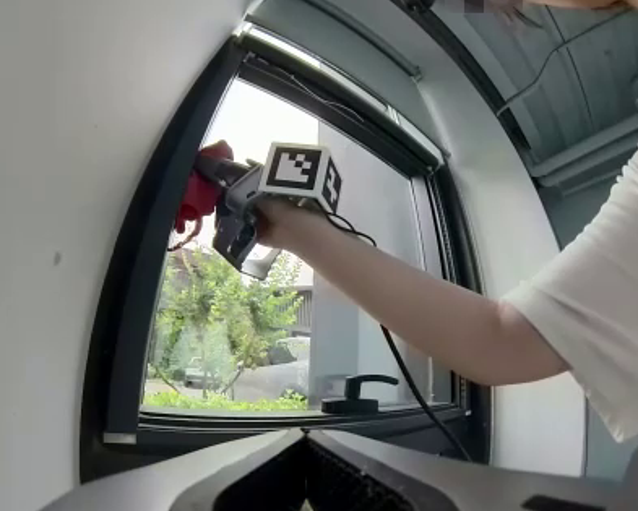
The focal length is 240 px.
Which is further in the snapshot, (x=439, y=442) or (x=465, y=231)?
(x=465, y=231)

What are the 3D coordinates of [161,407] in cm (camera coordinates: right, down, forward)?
(-18.9, 17.5, 22.0)

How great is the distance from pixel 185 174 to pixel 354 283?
25.2 cm

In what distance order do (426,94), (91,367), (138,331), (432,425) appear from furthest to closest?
(426,94)
(432,425)
(138,331)
(91,367)

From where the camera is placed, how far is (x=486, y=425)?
43.5cm

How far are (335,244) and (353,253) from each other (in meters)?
0.021

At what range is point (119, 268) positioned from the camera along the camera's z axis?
0.198 m

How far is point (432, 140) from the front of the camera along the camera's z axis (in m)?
0.773

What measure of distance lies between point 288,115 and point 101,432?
0.733 m

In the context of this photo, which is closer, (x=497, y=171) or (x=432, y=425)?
(x=432, y=425)

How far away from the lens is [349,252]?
0.842ft

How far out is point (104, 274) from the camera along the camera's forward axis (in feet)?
0.566

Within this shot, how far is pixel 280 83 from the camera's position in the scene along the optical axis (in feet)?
1.907

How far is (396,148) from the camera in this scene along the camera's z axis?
740 millimetres

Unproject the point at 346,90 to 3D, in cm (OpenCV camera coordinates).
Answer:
(7.6, -44.6, 62.2)

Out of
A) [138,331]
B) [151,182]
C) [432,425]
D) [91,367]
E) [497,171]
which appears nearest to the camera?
[91,367]

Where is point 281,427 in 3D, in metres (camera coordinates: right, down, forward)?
(-0.046, 0.217, 0.259)

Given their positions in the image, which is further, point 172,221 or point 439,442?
point 439,442

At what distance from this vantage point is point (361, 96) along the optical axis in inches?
25.29

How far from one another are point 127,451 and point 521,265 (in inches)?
32.43

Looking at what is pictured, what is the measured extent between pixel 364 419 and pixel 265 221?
0.330m

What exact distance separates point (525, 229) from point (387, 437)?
610mm

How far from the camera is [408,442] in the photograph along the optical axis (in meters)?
0.350
